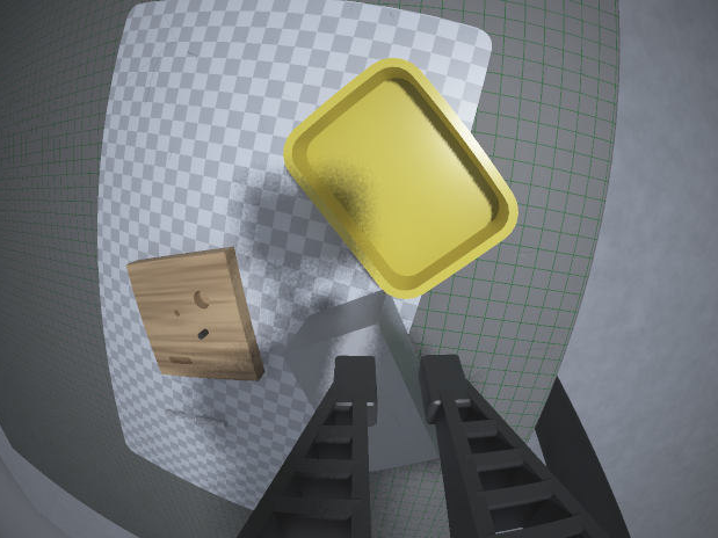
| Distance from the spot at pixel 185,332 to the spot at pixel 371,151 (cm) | 16.4 |
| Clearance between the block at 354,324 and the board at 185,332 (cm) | 4.0 |
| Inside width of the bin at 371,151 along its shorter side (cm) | 6.6 |
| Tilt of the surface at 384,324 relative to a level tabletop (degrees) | 89 |
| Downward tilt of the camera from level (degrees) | 70 |
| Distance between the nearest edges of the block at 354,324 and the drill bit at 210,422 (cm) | 10.9 |
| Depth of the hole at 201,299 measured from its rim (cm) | 0.8 |
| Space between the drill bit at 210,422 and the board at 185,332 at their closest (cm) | 4.4 |
